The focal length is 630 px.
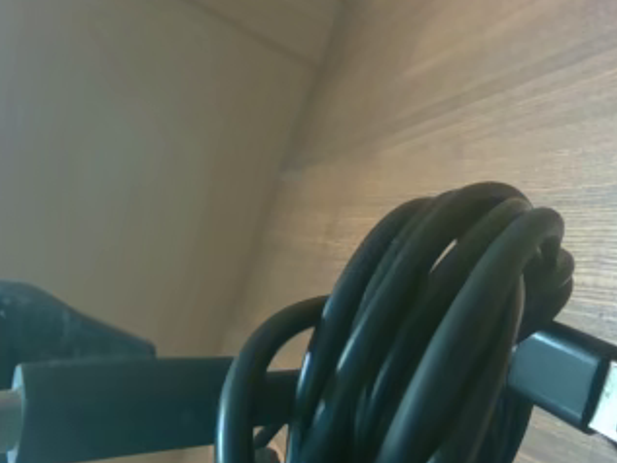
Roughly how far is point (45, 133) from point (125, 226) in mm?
155

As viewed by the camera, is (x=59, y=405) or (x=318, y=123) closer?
(x=59, y=405)

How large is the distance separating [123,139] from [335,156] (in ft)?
1.009

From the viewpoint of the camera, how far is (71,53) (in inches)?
32.62

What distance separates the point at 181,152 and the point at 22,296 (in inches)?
27.24

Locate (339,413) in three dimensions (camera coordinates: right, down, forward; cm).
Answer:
(0.4, 2.4, 8.3)

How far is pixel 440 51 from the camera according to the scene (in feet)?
1.867

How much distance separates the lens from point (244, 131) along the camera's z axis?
35.41 inches

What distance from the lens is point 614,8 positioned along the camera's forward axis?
0.369 m

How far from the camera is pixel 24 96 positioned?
2.672ft

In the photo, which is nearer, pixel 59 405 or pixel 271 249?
pixel 59 405

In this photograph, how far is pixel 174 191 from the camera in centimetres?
87.4

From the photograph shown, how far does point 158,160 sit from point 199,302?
0.205m

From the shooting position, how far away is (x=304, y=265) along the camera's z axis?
691 millimetres

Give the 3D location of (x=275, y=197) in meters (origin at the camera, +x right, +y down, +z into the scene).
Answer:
(-0.046, -0.048, 0.897)

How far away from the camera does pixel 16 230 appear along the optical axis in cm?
82.1

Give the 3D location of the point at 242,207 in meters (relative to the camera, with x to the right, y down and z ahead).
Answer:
(-0.094, -0.034, 0.903)

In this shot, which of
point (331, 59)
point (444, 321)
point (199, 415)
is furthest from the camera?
point (331, 59)

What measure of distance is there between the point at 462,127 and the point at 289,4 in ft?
1.673

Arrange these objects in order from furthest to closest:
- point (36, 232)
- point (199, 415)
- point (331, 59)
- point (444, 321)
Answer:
point (331, 59) → point (36, 232) → point (199, 415) → point (444, 321)

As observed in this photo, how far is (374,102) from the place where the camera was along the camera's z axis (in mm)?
675

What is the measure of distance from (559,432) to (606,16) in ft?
0.805
